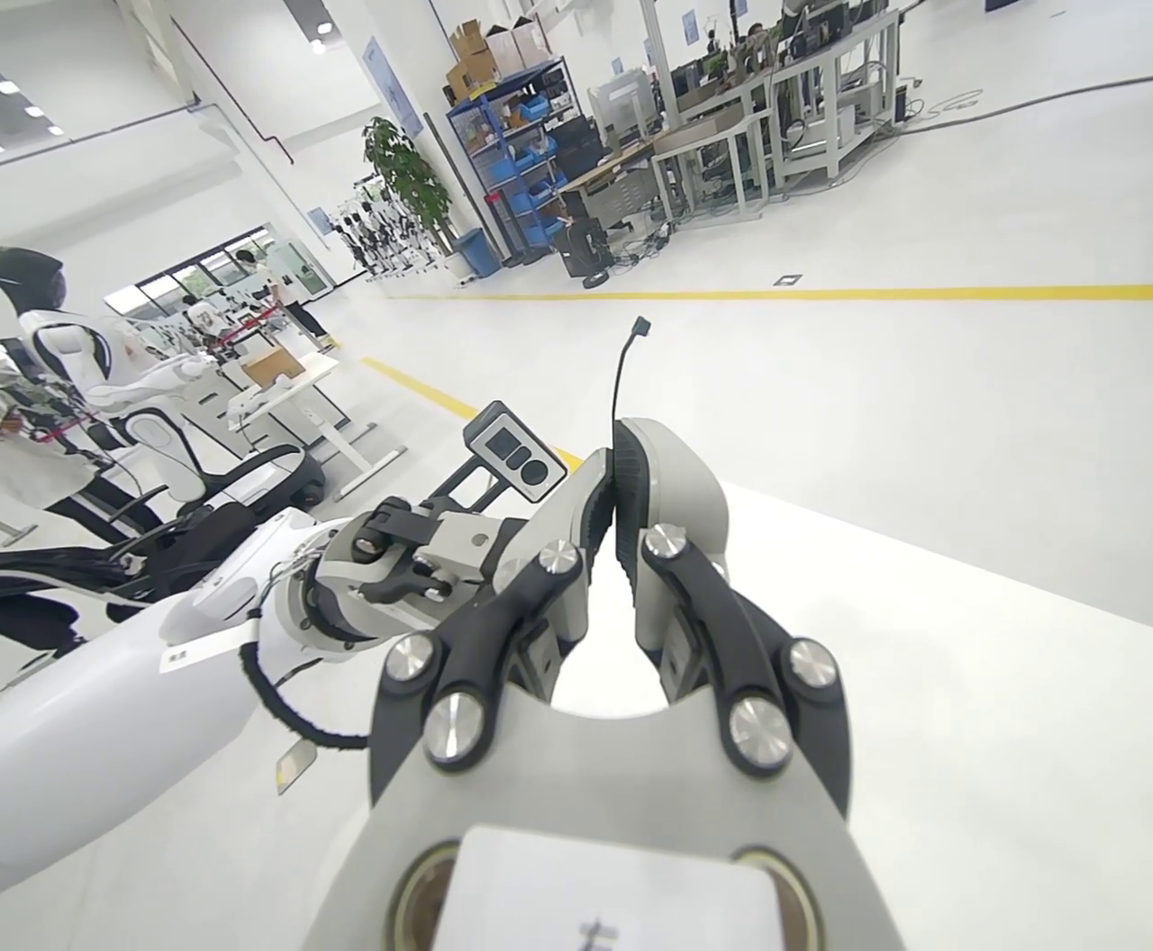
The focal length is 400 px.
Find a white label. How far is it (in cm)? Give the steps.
Location: (522, 890)
Endpoints: (449, 888), (774, 888)
Span in pixels = 774 − 449 = 325 px
Physical span ≈ 3.5 cm
Distance = focal length × physical span ÷ span in pixels = 400 × 3.5 ÷ 325 = 4.3 cm
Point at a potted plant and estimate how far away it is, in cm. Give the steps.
Location: (390, 149)
Endpoints: (398, 197), (431, 168)
Span in pixels = √((431 − 398)² + (197 − 168)²) = 44 px
Physical span ≈ 52.0 cm
Distance = focal length × physical span ÷ span in pixels = 400 × 52.0 ÷ 44 = 472.7 cm
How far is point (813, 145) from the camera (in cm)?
311.0
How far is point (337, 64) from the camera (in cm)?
518.0
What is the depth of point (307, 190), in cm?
555.1
